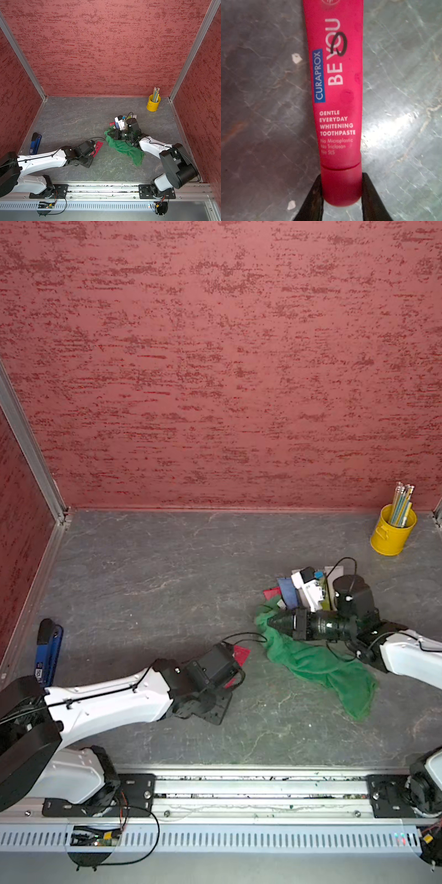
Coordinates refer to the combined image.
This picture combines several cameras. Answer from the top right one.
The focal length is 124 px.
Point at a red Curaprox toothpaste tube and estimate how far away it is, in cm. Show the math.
Pixel: (337, 95)
Edges: (312, 103), (362, 103)
Apparent size = 362 - 312 = 50 px
True size: about 3.3 cm
Depth = focal length * true size / apparent size = 124 * 3.3 / 50 = 8.2 cm
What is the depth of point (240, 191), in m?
0.103
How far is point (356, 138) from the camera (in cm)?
8.0
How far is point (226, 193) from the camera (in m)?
0.102
